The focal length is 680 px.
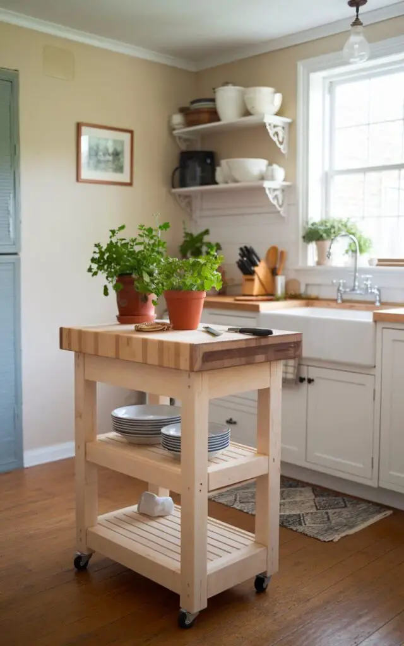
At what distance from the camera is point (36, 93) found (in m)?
4.01

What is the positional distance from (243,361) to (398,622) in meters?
1.04

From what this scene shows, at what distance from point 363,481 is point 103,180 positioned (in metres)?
2.45

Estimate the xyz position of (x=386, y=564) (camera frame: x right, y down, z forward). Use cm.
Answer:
(75, 98, 277)

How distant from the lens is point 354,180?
427 centimetres

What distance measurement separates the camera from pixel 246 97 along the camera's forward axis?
4.26 metres

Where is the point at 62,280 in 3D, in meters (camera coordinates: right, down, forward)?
(-0.87, -0.26, 4.23)

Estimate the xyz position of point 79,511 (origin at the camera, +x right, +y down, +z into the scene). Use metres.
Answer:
(-0.48, 0.74, 2.67)

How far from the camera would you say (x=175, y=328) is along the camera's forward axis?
248 cm

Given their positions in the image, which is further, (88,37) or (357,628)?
(88,37)

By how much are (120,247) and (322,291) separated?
1972mm

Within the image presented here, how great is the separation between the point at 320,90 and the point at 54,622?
3.40 m

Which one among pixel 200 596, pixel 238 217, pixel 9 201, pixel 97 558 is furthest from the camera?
pixel 238 217

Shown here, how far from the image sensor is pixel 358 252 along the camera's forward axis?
408 centimetres

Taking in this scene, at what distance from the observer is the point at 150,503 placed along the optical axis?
276cm

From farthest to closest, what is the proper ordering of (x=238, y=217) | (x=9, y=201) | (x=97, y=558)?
(x=238, y=217) → (x=9, y=201) → (x=97, y=558)

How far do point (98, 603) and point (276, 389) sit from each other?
99cm

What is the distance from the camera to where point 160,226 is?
2541 mm

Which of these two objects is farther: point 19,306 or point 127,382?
point 19,306

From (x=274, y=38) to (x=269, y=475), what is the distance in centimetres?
298

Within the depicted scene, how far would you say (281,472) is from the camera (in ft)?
12.9

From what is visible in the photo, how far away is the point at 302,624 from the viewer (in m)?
2.30

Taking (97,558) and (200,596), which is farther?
(97,558)
